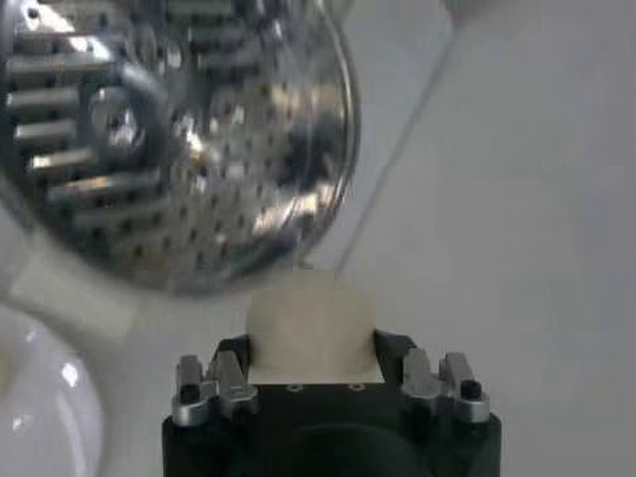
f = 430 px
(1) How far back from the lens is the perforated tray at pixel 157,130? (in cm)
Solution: 35.7 centimetres.
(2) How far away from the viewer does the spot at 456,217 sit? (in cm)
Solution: 58.4 centimetres.
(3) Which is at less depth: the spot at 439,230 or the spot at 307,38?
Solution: The spot at 307,38.
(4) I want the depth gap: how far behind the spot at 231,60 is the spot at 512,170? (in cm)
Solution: 16.9 centimetres.
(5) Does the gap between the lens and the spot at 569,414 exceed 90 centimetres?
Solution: No.
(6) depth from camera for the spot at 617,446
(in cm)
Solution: 34.4 centimetres.
